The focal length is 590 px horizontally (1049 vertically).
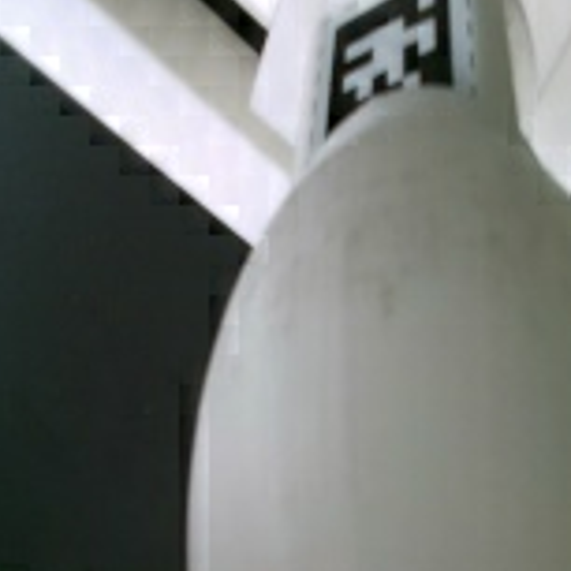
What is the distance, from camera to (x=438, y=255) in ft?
0.188

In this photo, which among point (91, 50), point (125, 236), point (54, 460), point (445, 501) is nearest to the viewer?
point (445, 501)

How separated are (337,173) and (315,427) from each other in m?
0.018

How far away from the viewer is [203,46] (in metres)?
0.180

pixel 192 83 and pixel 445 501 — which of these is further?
pixel 192 83

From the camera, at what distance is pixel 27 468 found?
279 millimetres

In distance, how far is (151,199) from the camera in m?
0.220

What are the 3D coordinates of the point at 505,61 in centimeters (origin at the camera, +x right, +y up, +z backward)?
(3.4, 2.0, -9.0)

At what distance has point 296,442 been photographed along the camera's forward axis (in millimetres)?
58

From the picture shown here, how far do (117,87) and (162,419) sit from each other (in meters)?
0.108

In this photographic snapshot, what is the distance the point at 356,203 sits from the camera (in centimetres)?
6.2

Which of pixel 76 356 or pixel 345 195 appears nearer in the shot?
pixel 345 195

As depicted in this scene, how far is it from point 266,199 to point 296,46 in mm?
51

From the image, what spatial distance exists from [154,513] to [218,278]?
0.285ft

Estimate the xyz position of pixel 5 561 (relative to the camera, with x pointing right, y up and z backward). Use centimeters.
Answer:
(-14.0, -7.8, -30.7)

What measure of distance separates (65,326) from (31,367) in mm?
22

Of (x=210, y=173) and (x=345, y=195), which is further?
(x=210, y=173)

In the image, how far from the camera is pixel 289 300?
6.2 centimetres

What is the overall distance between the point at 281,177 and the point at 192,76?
30 millimetres

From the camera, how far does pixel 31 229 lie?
0.230 metres

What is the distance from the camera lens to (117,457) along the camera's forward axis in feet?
0.881

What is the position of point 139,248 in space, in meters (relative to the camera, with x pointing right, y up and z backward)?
(-0.055, 0.008, -0.229)

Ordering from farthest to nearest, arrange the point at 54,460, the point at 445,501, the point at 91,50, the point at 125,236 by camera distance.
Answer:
the point at 54,460 > the point at 125,236 > the point at 91,50 > the point at 445,501
